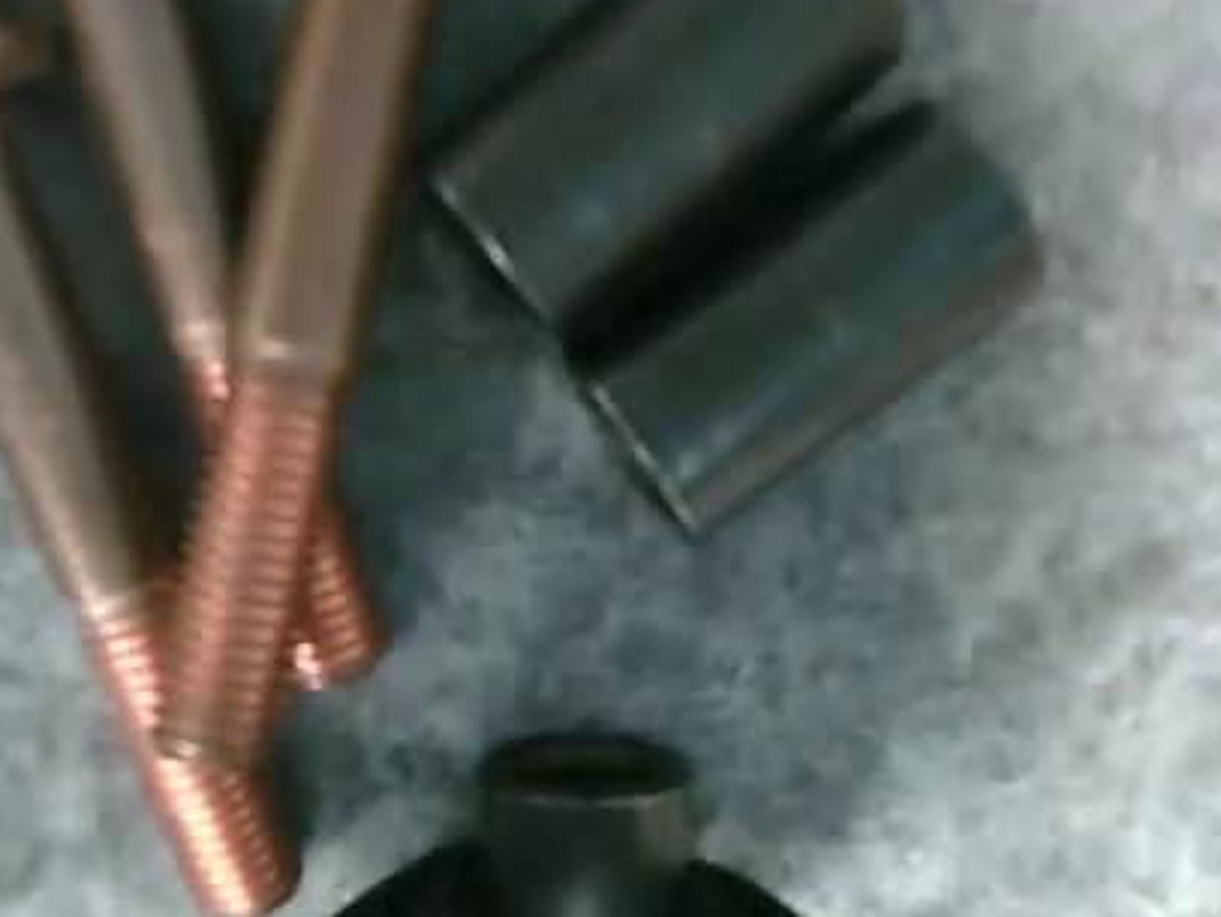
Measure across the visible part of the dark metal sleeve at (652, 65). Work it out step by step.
Real span ~ 1.6 cm
Edges: (598, 4), (748, 174)
Span in the image = sqrt((748 - 598)**2 + (174 - 4)**2) = 227 px
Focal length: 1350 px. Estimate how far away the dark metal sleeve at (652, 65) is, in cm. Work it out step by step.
Distance = focal length * real span / span in the image = 1350 * 1.6 / 227 = 9.5 cm
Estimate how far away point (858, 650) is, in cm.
12.1
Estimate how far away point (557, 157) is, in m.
0.095
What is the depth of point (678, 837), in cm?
11.3
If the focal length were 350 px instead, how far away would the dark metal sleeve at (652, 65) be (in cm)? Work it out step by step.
Distance = focal length * real span / span in the image = 350 * 1.6 / 227 = 2.5 cm
